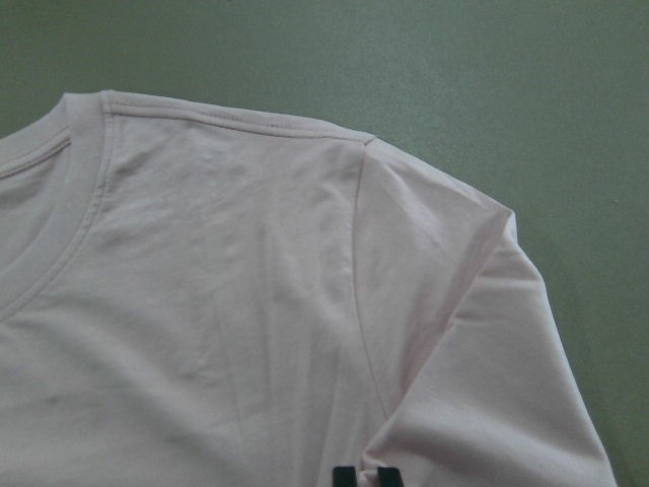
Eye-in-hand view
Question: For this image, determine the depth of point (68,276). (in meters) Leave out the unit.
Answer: 0.207

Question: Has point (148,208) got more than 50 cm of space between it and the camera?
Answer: No

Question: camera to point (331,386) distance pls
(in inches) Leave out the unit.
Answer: 7.1

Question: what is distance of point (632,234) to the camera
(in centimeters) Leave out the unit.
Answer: 19.1

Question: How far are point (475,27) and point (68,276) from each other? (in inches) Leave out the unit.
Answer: 8.8

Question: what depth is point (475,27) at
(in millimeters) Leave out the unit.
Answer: 231

